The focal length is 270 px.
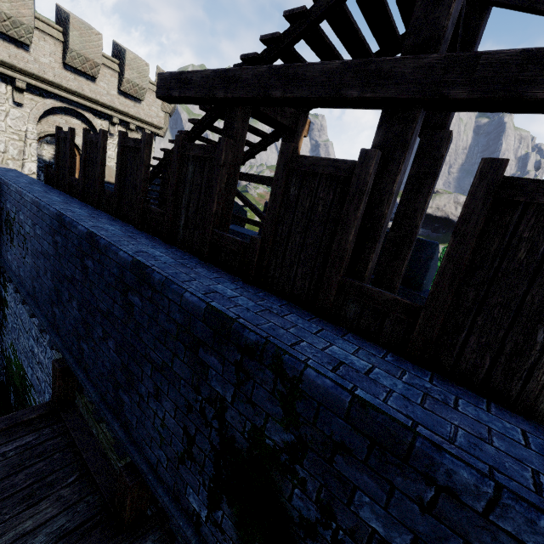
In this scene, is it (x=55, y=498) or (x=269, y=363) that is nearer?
(x=269, y=363)

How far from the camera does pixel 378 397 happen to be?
179cm

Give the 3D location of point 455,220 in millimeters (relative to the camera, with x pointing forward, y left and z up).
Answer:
(66812, -44994, 12632)

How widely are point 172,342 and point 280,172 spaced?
7.37 feet

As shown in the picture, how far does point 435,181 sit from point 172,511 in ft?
17.6

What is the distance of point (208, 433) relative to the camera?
269 cm

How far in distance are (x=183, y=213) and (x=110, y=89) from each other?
47.3 ft

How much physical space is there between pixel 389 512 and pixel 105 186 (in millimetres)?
15117

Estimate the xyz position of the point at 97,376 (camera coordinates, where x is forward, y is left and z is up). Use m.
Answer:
(4.38, 2.81, -1.69)

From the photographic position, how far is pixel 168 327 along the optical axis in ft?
9.86

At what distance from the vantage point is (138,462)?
354 cm

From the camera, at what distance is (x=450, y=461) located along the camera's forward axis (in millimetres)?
1450

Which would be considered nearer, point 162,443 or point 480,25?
point 162,443

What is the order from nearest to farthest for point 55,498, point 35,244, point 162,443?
point 162,443 → point 55,498 → point 35,244

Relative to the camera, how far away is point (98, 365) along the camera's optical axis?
433 centimetres

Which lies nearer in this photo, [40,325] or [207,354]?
[207,354]

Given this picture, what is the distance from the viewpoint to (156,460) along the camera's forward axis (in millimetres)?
3365

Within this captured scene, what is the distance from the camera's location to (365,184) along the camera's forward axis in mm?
2518

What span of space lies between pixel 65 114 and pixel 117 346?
1509cm

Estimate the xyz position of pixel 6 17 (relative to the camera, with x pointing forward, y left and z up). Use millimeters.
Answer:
(9867, 9636, 9235)

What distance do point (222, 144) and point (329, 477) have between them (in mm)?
3696

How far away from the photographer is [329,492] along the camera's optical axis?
1896mm

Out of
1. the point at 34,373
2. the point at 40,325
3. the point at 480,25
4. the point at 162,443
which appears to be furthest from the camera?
the point at 34,373
